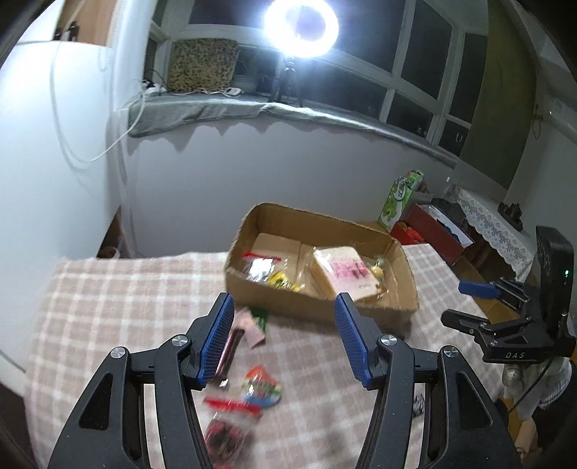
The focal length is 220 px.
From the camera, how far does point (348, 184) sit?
2.750 feet

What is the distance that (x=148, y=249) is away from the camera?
743 millimetres

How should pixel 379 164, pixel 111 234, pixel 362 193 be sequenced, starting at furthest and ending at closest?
pixel 362 193 → pixel 379 164 → pixel 111 234

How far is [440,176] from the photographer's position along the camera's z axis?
976 millimetres

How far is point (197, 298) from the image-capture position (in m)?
0.27

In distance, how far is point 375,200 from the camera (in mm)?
947

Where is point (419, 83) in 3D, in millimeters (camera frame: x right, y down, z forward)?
(1156, -1338, 1282)

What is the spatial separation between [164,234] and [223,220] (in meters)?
0.23

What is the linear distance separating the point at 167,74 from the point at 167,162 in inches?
29.62

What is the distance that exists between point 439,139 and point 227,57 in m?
1.97

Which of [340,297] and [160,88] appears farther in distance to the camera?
[160,88]

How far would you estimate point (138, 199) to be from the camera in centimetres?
61.7

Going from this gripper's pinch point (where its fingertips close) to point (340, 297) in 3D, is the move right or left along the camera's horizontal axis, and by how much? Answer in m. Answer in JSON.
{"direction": "right", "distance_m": 0.030}

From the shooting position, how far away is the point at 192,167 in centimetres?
62.1

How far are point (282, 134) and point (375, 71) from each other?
4.089ft

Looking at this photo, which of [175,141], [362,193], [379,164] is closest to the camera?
[175,141]

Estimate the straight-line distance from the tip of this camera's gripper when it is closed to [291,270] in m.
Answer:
0.21

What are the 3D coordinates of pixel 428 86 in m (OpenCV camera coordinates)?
(1.285, -1.372, 1.307)

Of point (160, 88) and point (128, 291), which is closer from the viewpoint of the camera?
point (128, 291)

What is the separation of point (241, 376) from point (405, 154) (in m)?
0.99

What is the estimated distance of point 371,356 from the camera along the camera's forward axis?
71mm

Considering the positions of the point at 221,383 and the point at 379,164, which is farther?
the point at 379,164

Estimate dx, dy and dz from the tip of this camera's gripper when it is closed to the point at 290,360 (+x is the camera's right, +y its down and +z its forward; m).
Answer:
(0.007, 0.106, 0.103)

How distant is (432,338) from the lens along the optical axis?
275mm

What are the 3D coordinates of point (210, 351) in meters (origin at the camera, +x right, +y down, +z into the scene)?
(-0.029, 0.044, 0.076)

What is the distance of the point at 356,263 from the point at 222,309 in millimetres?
261

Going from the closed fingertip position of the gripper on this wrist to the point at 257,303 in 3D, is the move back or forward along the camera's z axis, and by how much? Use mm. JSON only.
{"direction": "forward", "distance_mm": 135}
